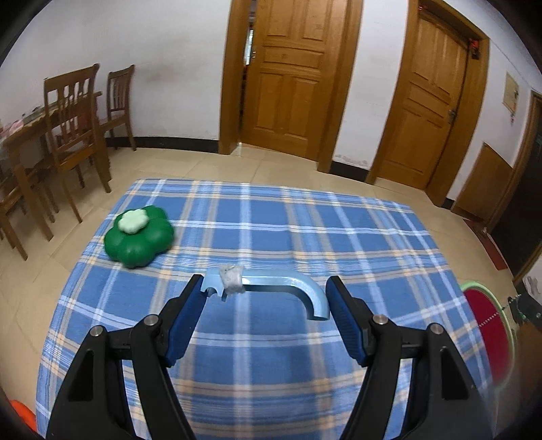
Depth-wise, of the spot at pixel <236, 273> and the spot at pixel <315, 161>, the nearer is the spot at pixel <236, 273>.
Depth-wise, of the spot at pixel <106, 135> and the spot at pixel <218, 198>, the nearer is the spot at pixel <218, 198>.
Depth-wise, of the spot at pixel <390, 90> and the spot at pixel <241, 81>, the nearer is the spot at pixel <390, 90>.
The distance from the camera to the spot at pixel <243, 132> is 1.9 m.
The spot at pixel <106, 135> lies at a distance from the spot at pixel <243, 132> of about 1.7 m.
